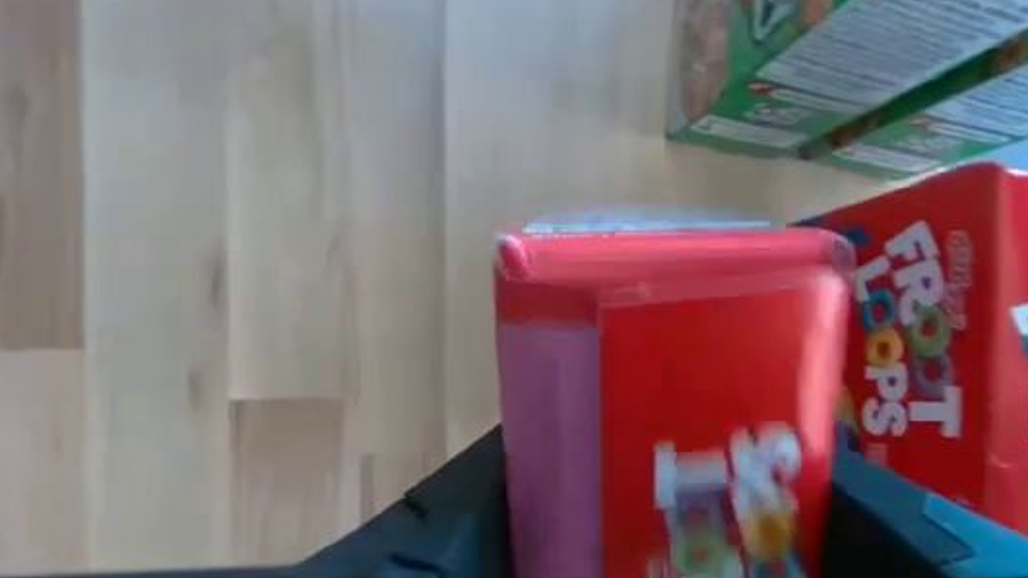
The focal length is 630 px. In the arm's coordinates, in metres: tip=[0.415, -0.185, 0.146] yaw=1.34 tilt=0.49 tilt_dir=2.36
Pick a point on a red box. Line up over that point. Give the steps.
Red box: pixel (1003, 352)
Going straight down, the gripper lands at: (654, 442)
Error right in the image ≈ 0.057 m
Error up in the image ≈ 0.015 m
Image right, in the arm's axes = (cos(yaw), sin(yaw)) = (cos(1.34), sin(1.34)) = (0.229, 0.973)
Image up, in the arm's axes = (-sin(yaw), cos(yaw)) = (-0.973, 0.229)
Move = error right × image right + error up × image up = 0.057 × (0.229, 0.973) + 0.015 × (-0.973, 0.229) = (-0.002, 0.059) m
Target = tip + move = (0.415, -0.185) + (-0.002, 0.059) = (0.413, -0.126) m
Length of the move = √((-0.002)² + 0.059²) = 0.059 m
Lined up before moving (within 0.02 m)? 0.059 ≥ 0.02, so no
